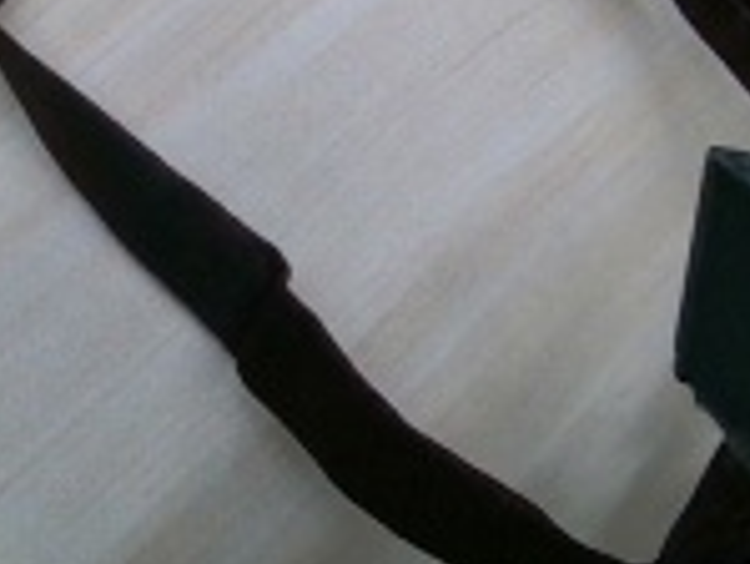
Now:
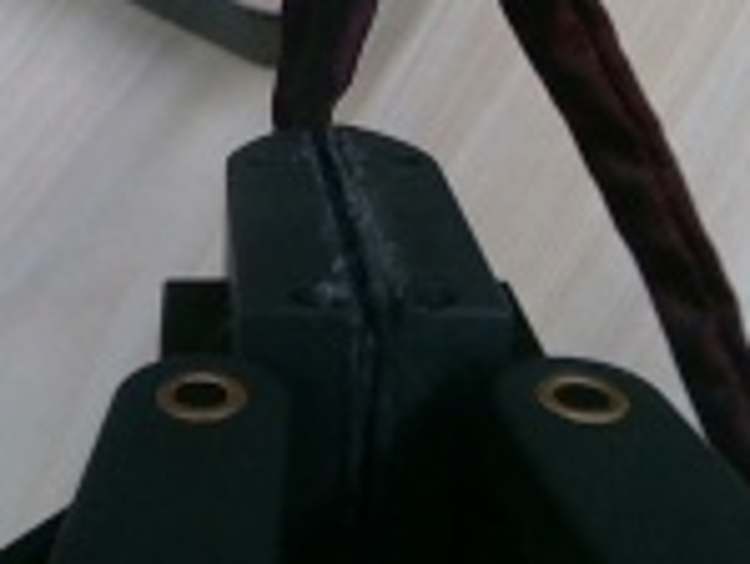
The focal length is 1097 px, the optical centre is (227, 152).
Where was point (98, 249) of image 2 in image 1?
out of view
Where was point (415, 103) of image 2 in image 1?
out of view
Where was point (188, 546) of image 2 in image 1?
on the gripper
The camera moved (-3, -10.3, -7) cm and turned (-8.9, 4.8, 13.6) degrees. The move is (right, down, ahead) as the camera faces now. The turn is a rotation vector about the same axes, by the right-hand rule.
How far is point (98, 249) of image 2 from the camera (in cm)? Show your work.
In image 1: out of view, so can't triangulate
Depth by eye ≈ 25.3 cm
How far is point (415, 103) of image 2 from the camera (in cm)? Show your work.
In image 1: out of view, so can't triangulate
Depth by eye ≈ 26.1 cm
